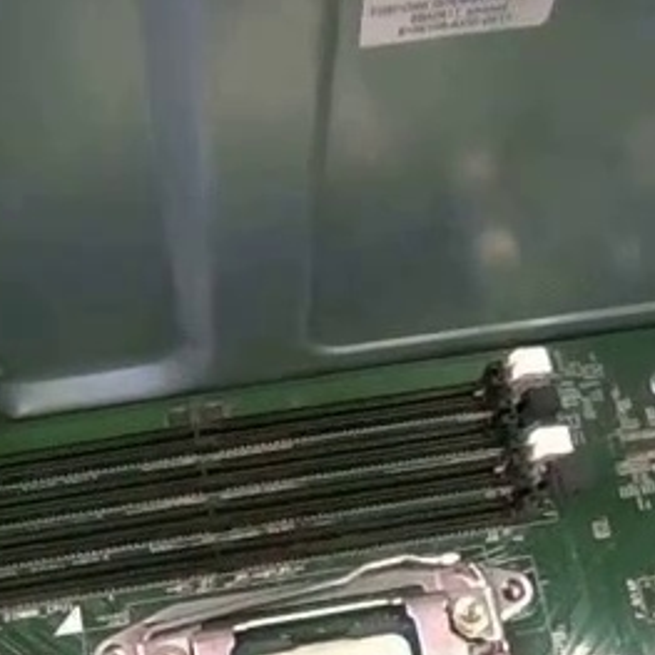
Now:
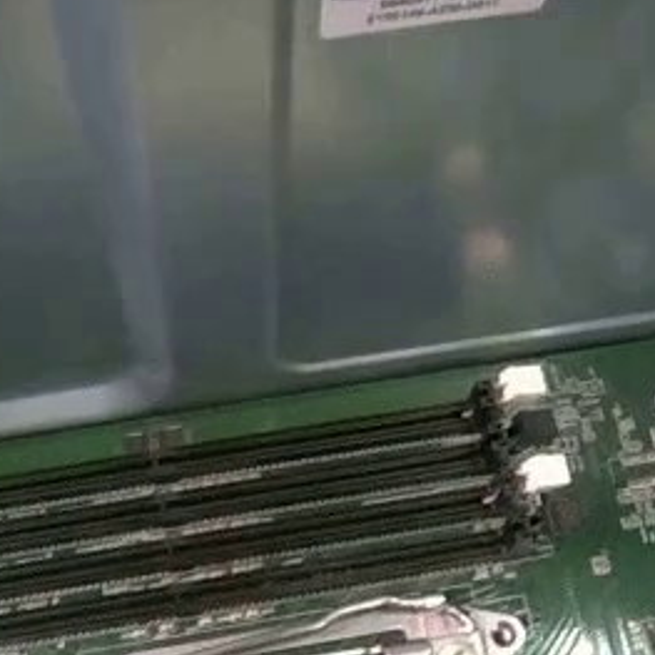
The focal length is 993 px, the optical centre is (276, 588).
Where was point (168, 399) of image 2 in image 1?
[209, 378]
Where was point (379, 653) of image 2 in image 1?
[400, 604]
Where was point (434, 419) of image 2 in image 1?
[449, 397]
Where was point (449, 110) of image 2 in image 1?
[467, 111]
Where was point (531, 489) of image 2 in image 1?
[538, 458]
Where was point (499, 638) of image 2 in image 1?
[509, 594]
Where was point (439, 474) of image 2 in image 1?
[454, 446]
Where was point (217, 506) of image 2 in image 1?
[253, 474]
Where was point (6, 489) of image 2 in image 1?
[62, 457]
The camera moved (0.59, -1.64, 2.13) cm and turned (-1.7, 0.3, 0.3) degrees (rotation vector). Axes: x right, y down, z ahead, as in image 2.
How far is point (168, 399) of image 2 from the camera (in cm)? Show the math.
Same point in image 1: (209, 378)
Lens distortion: small
Corrected for the turn = (209, 378) rotated by (1.7, -0.3, -0.3) degrees = (202, 347)
Disparity in y = 347 - 399 = -52 px
Pixels from centre = 347 - 588 = -241 px
Depth = (focal length · move down - pixels from centre · move ahead) / disparity = (993 · (-1.64) - (-241) · 2.13) / (-52) = (-1628.52 - (-513.33)) / (-52) = -1115.19 / (-52) = 21.4 cm
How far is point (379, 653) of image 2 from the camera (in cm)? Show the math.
Same point in image 1: (400, 604)
Lens distortion: small
Corrected for the turn = (400, 604) rotated by (1.7, -0.3, -0.3) degrees = (395, 574)
Disparity in y = 574 - 653 = -79 px
Pixels from centre = 574 - 588 = -14 px
Depth = (focal length · move down - pixels from centre · move ahead) / disparity = (993 · (-1.64) - (-14) · 2.13) / (-79) = (-1628.52 - (-29.82)) / (-79) = -1598.7 / (-79) = 20.2 cm
